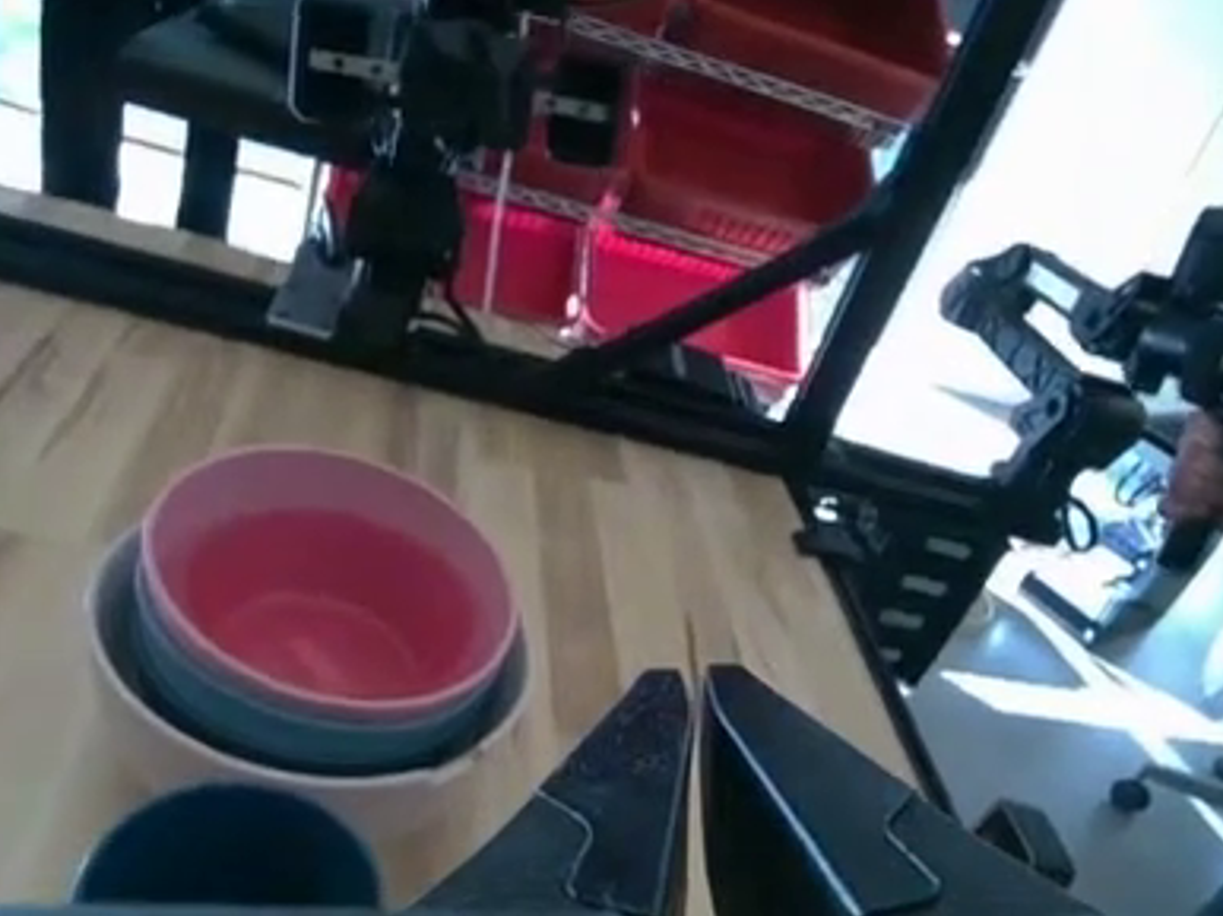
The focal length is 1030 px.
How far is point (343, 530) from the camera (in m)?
0.469
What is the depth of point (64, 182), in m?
1.031
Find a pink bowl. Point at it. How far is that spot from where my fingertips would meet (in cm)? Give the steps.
Where the fingertips would meet: pixel (677, 725), depth ≈ 11.0 cm
Pink bowl: pixel (324, 578), depth ≈ 47.0 cm
Forward = object depth - fingertip depth = 47.0 - 11.0 = 36.0 cm
Right of the fingertips ≈ -12.8 cm
Down from the fingertips ≈ -0.4 cm
Distance = sqrt(forward^2 + right^2 + down^2) = sqrt(36.0^2 + (-12.8)^2 + (-0.4)^2) = 38.2 cm
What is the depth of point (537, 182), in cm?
217.8
